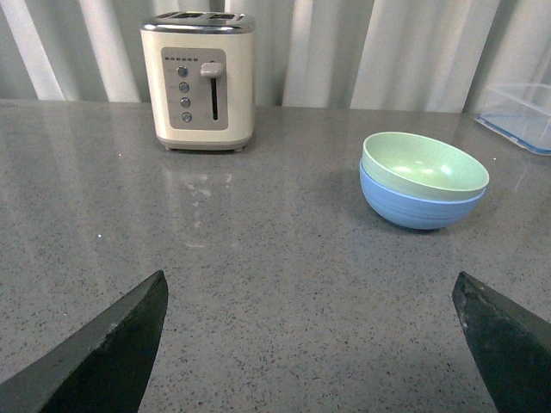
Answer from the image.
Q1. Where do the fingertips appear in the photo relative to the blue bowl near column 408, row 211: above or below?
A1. The fingertips appear below the blue bowl near column 408, row 211 in the photo.

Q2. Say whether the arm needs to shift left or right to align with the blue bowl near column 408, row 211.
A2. The blue bowl near column 408, row 211? right.

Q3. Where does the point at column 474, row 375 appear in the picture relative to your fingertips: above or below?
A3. The point at column 474, row 375 appears below the fingertips in the picture.

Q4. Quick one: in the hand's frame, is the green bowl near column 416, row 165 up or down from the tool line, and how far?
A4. Move the gripper 0.100 m down.

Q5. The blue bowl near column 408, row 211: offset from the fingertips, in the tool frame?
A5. Move the gripper 0.127 m right, 0.105 m down and 0.225 m forward.

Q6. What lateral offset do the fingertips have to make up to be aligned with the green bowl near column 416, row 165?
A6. Probably 0.174 m right.

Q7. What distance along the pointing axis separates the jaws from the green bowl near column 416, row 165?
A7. 0.335 m or so.

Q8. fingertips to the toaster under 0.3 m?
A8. No.

